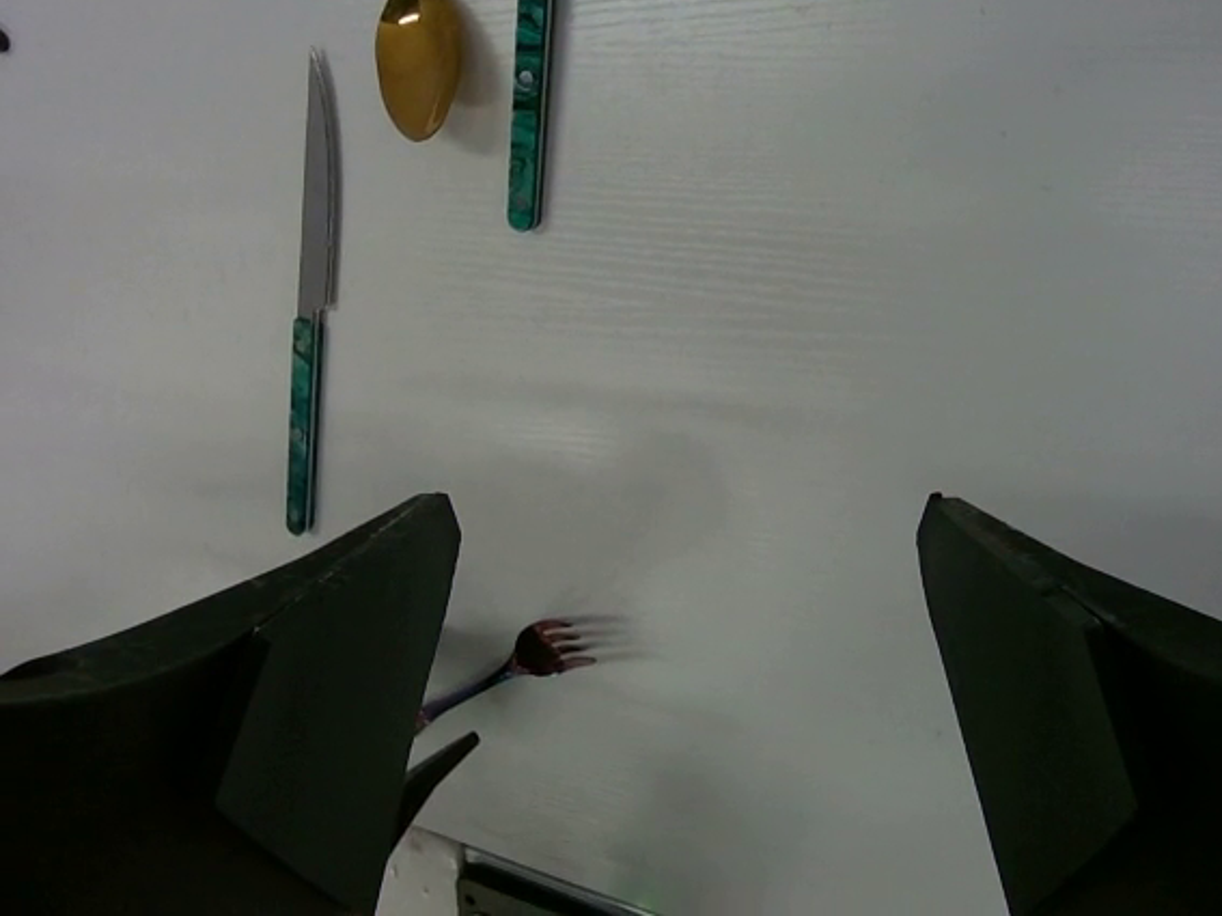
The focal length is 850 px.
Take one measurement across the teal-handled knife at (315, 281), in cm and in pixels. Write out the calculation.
Actual size ≈ 22.0 cm
Endpoints: (299, 533), (328, 82)
Apparent size = √((328 - 299)² + (533 - 82)²) = 452 px
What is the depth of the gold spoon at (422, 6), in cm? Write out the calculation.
Actual size ≈ 2.8 cm
Endpoints: (382, 12), (453, 2)
Apparent size = √((453 - 382)² + (12 - 2)²) = 72 px
Distance from the camera = focal length · actual size / apparent size = 850 · 2.8 / 72 = 33.1 cm
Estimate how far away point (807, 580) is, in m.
0.334
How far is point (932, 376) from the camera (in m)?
0.295
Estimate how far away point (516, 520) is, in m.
0.383
